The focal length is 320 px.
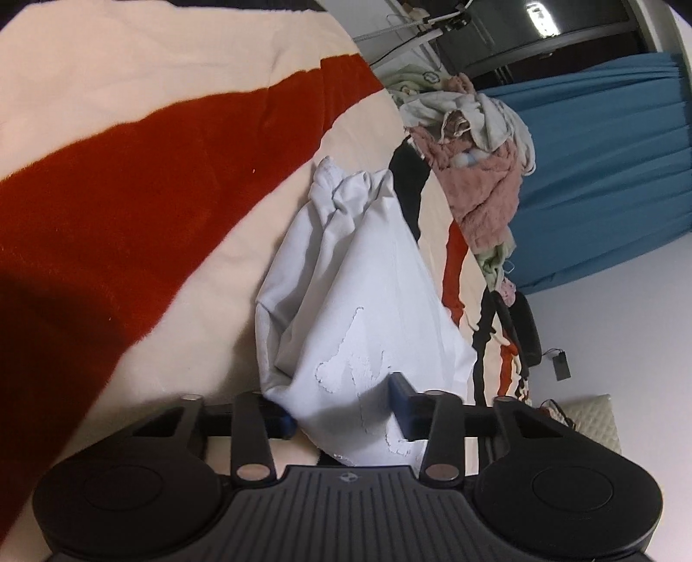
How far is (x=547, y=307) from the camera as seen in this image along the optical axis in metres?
1.912

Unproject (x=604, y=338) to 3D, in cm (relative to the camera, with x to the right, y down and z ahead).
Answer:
(153.9, 23.6, 147.3)

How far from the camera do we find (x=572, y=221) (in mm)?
1623

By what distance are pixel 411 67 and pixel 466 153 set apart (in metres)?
0.518

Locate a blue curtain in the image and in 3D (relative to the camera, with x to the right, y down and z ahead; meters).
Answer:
[606,164], at (1.508, -0.789, 1.306)

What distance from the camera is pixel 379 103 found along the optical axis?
47.2cm

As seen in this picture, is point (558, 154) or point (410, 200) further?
point (558, 154)

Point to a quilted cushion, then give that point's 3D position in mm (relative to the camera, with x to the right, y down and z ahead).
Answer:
(593, 415), at (1215, 581, 1180)

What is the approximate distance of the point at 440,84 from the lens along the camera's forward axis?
43.02 inches

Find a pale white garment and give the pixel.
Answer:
[359,281]

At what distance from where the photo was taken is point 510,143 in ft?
3.523

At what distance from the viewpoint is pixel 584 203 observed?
59.73 inches

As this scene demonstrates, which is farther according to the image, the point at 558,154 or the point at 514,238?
the point at 514,238

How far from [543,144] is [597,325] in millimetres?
1138

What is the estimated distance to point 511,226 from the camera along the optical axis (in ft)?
5.778

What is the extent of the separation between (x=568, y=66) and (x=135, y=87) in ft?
6.829

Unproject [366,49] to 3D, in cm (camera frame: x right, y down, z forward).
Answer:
(7.5, -111.0, 111.2)

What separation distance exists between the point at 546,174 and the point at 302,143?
1.804 m

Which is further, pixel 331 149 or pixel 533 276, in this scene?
pixel 533 276

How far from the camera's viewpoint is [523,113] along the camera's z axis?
1.272 meters
